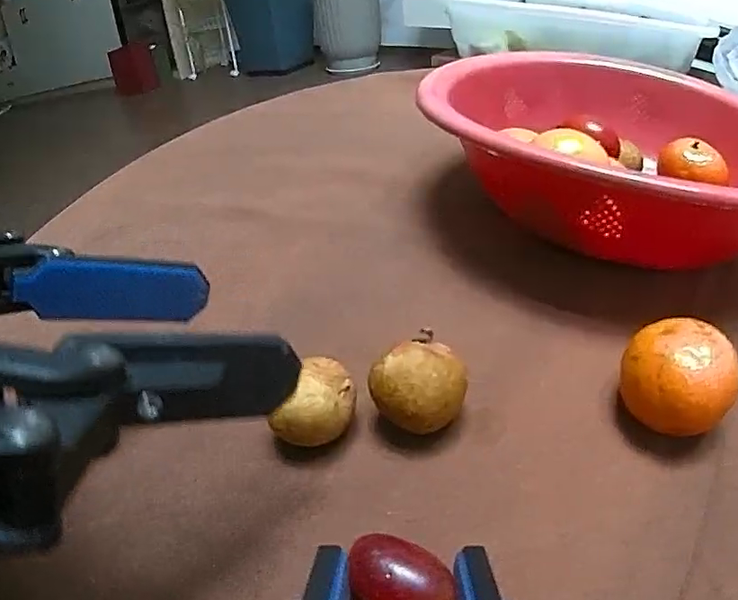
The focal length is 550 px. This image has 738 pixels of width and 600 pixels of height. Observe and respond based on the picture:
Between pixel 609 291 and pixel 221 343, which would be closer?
pixel 221 343

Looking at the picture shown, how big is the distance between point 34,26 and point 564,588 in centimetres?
449.7

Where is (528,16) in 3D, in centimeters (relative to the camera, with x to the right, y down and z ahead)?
(9.5, -18.6, 30.9)

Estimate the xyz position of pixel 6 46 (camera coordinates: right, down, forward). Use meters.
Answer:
(-2.904, -2.254, 3.444)

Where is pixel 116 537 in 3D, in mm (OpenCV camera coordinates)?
(-74, 64, 136)

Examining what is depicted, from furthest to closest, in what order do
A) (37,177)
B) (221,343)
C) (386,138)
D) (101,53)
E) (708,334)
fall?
(101,53)
(37,177)
(386,138)
(708,334)
(221,343)

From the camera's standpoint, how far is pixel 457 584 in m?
0.101

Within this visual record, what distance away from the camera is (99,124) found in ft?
8.023

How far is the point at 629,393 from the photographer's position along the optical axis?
13.8cm

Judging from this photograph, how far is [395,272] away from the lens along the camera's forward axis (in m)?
0.221

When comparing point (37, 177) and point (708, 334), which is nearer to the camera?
point (708, 334)

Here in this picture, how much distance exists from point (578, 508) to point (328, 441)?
0.229 feet

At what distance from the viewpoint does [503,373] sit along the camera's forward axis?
16.9 centimetres

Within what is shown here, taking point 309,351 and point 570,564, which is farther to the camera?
point 309,351

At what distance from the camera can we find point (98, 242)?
0.290 m

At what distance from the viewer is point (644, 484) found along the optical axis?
0.130 meters

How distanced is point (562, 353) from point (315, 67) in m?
2.583

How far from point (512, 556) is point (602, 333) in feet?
0.301

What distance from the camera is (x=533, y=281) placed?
207 mm

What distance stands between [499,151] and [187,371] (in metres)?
0.121

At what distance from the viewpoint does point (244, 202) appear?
11.53 inches

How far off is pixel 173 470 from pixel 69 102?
3905mm

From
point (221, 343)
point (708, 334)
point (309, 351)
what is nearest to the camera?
point (221, 343)
